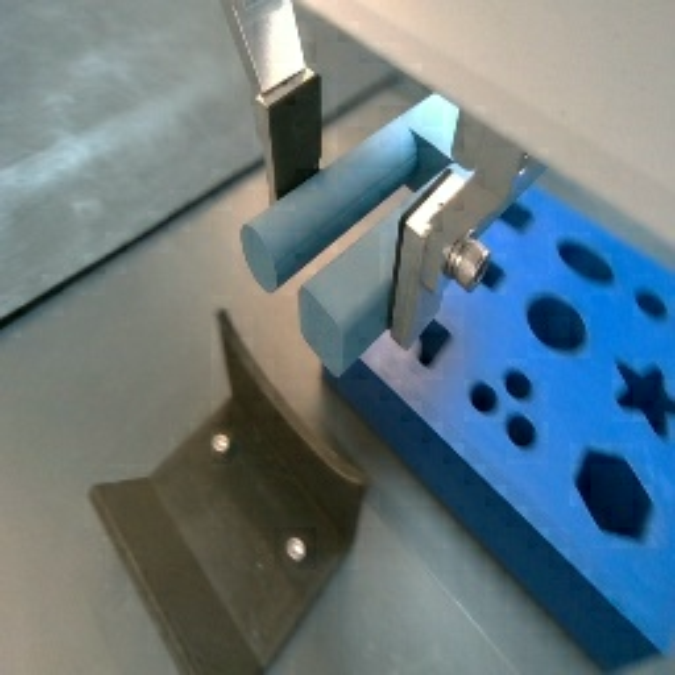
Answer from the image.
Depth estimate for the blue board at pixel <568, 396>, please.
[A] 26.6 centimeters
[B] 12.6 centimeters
A
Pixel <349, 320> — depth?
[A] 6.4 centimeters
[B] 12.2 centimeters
B
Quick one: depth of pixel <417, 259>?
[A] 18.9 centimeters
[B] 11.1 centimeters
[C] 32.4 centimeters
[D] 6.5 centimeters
B
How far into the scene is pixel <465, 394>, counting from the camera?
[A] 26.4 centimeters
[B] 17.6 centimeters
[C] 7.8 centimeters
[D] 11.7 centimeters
A
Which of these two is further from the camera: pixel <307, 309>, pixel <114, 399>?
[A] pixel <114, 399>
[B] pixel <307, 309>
A
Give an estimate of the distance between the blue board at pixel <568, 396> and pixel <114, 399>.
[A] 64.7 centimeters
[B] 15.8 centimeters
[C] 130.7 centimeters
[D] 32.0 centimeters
D
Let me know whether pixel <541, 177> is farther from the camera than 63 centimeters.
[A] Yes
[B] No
B
